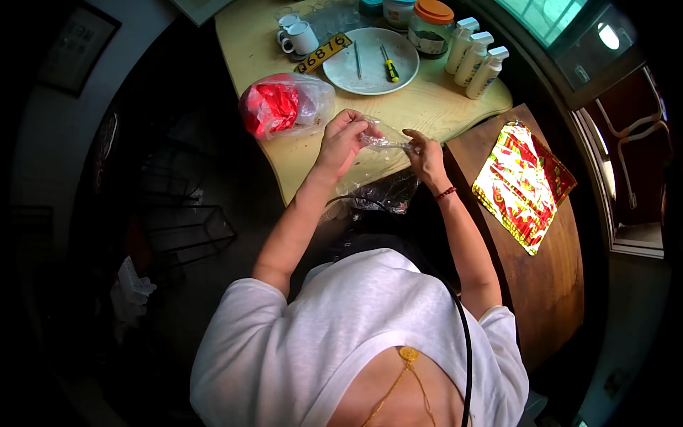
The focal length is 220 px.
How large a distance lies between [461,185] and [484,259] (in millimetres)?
228

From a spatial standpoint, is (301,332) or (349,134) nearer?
(301,332)

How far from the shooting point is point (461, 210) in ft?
1.15

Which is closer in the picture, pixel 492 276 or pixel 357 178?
pixel 492 276

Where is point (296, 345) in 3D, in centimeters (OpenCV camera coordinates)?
(-4.3, 12.3, 17.0)

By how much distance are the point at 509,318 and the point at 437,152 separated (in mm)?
308

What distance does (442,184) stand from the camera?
1.190 ft

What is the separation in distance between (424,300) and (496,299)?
16.5cm

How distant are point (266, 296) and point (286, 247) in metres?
0.10

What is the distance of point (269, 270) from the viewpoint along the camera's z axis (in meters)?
0.34

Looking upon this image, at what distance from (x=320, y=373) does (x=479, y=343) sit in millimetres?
180

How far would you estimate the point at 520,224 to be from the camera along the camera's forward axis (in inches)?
16.98

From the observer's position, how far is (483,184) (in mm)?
452

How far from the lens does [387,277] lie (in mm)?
269

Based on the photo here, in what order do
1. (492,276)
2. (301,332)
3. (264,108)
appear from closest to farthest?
(301,332) < (492,276) < (264,108)

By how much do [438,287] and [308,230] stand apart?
0.22 metres

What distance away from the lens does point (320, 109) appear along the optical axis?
581mm

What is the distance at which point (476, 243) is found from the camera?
33.1cm

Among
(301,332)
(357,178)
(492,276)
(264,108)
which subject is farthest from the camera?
(357,178)

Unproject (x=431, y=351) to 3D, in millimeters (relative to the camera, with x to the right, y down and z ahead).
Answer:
(94, 149, 186)

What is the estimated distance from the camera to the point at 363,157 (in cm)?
60.8

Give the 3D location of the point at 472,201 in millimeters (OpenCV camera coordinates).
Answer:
(317, -24, 471)

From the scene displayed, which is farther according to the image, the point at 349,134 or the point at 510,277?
the point at 510,277
